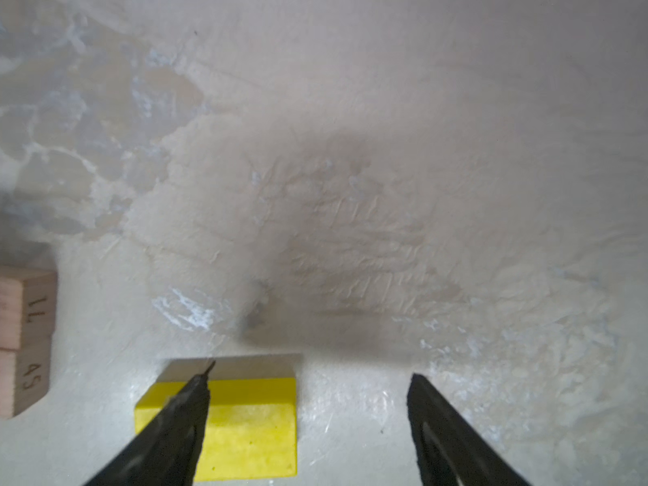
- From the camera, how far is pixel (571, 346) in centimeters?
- 12.9 centimetres
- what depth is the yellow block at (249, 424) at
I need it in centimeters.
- 10.3 centimetres
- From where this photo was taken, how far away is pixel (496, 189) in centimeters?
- 11.9 centimetres
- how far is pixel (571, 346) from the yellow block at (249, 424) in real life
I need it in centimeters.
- 14.3 centimetres
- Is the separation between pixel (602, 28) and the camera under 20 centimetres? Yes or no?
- yes
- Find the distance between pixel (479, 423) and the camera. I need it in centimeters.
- 12.8 centimetres
